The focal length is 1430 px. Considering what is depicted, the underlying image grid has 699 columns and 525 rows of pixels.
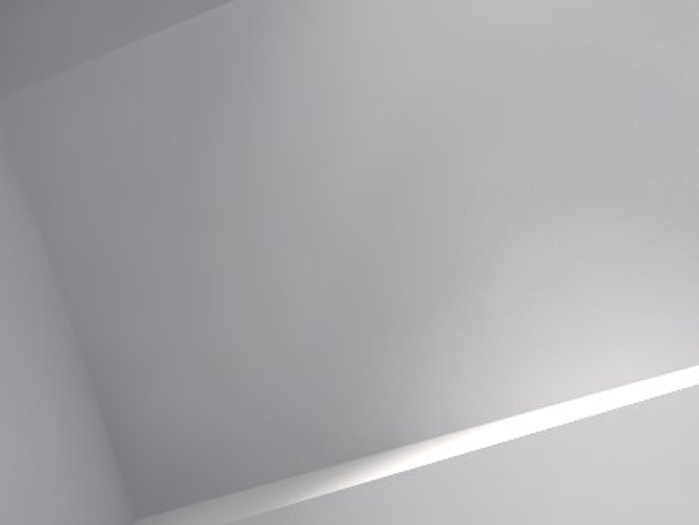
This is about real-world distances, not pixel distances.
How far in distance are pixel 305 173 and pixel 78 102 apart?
477mm

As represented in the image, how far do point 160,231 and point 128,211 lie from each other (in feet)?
0.25

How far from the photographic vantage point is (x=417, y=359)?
2.83 meters

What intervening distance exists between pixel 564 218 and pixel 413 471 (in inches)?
22.5

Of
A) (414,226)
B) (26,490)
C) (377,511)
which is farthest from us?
(414,226)

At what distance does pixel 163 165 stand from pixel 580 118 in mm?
816

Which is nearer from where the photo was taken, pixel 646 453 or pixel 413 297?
pixel 646 453

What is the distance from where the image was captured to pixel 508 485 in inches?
103

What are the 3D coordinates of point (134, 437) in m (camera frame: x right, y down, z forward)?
(-0.44, 0.36, 2.92)

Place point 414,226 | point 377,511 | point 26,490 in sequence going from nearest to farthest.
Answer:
point 26,490 → point 377,511 → point 414,226

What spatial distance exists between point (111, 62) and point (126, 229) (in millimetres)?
329

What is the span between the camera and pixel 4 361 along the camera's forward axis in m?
2.53

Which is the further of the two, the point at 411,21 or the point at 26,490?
the point at 411,21

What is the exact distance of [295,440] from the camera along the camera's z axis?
287cm

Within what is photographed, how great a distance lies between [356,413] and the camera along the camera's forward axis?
9.35ft

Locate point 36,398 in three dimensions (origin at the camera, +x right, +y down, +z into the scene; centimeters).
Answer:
(-58, 25, 262)

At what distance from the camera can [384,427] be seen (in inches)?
112

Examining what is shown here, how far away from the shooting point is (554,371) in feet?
9.16

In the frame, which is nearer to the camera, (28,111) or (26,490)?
(26,490)

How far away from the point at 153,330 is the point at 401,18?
79cm

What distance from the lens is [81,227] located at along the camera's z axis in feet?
9.49

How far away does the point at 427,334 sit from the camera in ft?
9.25

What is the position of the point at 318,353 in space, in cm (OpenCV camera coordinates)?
(-6, 18, 285)
